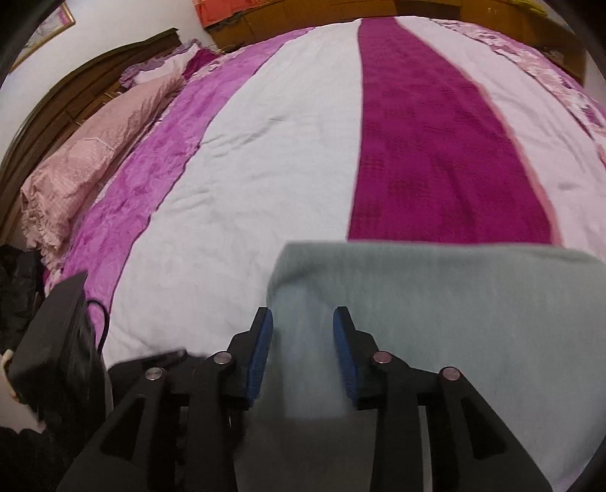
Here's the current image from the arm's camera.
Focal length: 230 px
Which one's further back, the pants at (435,302) or point (215,80)?
Options: the pants at (435,302) | point (215,80)
point (215,80)

what is distance of point (296,297) to the camera
Options: 14.7 cm | 7.7 cm | 52.9 cm | 27.9 cm
14.7 cm

How far from the camera would you say point (334,383) is?
Options: 3.3 cm | 7.5 cm | 5.0 cm | 11.3 cm
11.3 cm

How distant is point (397,277) from the pants at (435,302)?
Options: 1.3 cm | 2.7 cm
2.7 cm

Out of point (241,284) and point (397,277), which is closer in?
Options: point (241,284) | point (397,277)
point (397,277)

At what distance from the camera does point (281,405) appear?
Options: 23.5 cm | 11.6 cm
11.6 cm

